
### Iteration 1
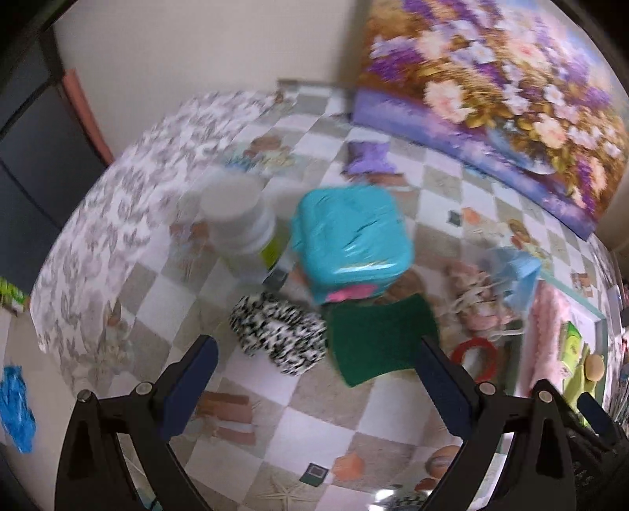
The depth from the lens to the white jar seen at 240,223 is 0.16m.

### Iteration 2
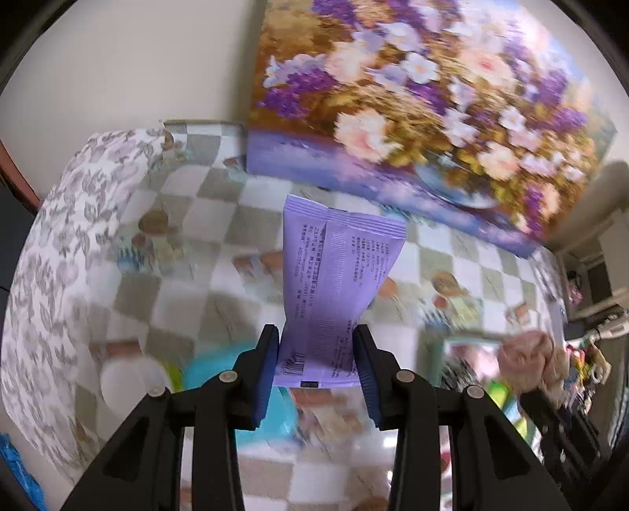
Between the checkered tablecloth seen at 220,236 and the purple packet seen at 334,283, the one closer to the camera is the purple packet.
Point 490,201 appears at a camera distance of 0.30m.
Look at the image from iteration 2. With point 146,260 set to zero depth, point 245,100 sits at 0.05m.
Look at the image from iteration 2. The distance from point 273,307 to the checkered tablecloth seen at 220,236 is 0.11m.
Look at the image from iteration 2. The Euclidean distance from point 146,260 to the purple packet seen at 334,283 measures 0.28m.
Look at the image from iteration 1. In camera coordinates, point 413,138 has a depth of 0.35m.
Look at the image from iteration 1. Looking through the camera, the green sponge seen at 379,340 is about 0.19m away.
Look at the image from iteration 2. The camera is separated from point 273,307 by 0.27m.
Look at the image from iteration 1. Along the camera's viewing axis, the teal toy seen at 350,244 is 0.16m out.
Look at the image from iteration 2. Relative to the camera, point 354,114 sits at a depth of 0.25m.
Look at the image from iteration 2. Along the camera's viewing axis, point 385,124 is 0.25m out.
